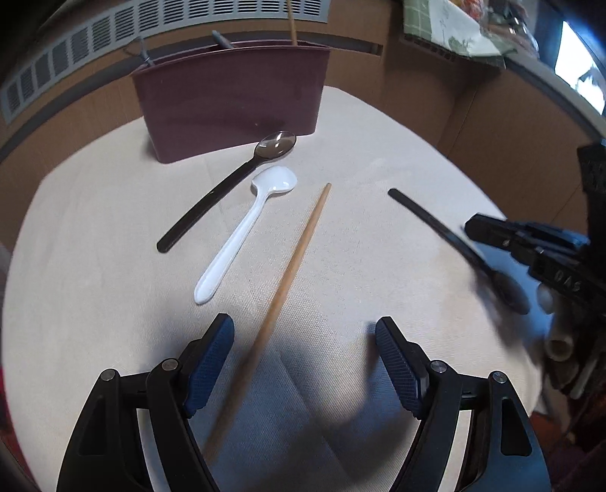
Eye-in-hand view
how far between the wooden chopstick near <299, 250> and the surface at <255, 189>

6.6 cm

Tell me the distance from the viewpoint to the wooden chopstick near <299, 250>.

14.9 cm

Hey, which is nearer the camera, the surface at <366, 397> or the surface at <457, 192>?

The surface at <366, 397>

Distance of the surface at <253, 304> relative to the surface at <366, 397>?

8.0 cm

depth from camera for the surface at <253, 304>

12.6 cm

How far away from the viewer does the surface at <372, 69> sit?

37.4 cm

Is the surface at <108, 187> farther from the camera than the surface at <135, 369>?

Yes

